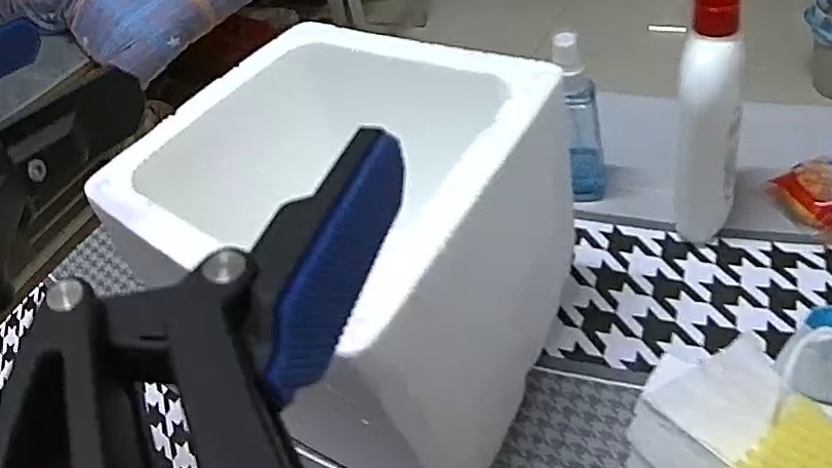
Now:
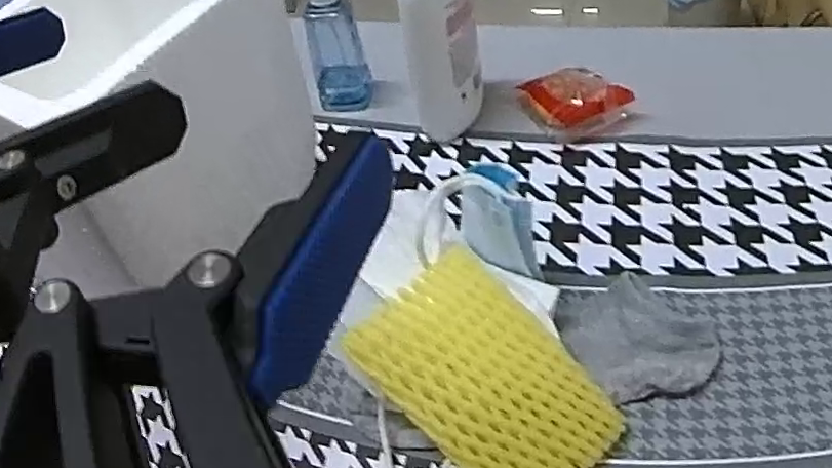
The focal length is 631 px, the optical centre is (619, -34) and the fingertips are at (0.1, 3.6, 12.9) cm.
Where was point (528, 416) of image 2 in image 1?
out of view
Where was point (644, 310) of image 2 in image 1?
out of view
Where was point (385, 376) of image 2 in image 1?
out of view
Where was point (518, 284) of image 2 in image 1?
out of view
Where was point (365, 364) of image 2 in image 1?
out of view
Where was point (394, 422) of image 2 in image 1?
out of view
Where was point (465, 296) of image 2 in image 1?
[813, 449]
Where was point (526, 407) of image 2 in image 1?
out of view
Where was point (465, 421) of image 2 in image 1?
out of view
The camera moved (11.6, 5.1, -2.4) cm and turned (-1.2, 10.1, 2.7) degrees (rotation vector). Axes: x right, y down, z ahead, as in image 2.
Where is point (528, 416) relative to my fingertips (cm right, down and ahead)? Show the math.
Same point in image 1: out of view, so can't triangulate
Estimated depth ≈ 20.3 cm
Right of the camera ≈ -3.6 cm
Down from the camera ≈ 18.0 cm
From the fingertips = (right, down, depth) - fingertips = (-3.6, 18.0, 20.3) - (0.1, 3.6, 12.9) = (-3.7, 14.4, 7.4) cm
If I closed now, would that point be between the fingertips? no
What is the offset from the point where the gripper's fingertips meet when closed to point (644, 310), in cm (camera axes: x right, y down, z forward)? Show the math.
Same point in image 1: out of view, so can't triangulate
Estimated depth ≈ 27.3 cm
Right of the camera ≈ 1.2 cm
Down from the camera ≈ 16.6 cm
From the fingertips = (right, down, depth) - fingertips = (1.2, 16.6, 27.3) - (0.1, 3.6, 12.9) = (1.1, 13.0, 14.4) cm
If I closed now, would that point be between the fingertips? no
